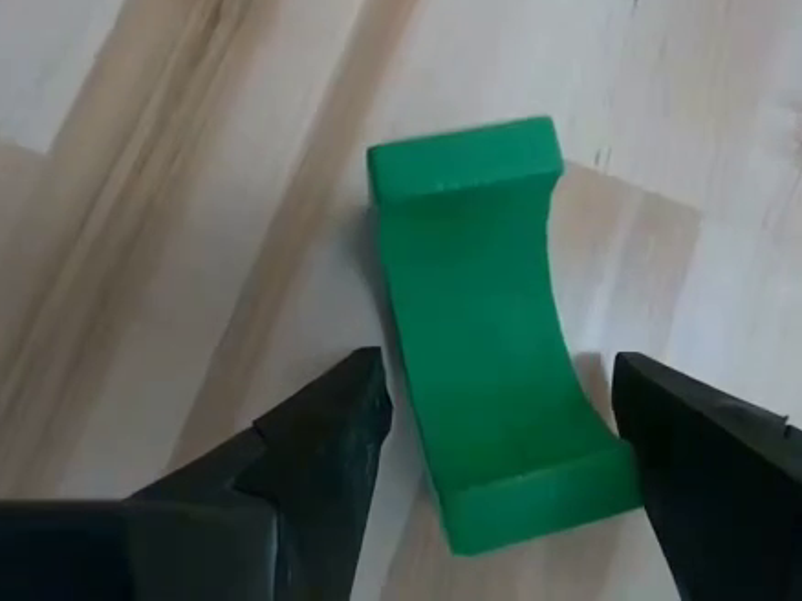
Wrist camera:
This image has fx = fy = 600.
In the eye-in-hand camera, how far vertically is the green arch block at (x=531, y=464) from the gripper's approach line (m)? Leave out the unit. Count down as positive.
0.004
How far must I translate sideways so my jaws align with the green arch block (m)? Leave out the unit. Count right as positive.
0.002
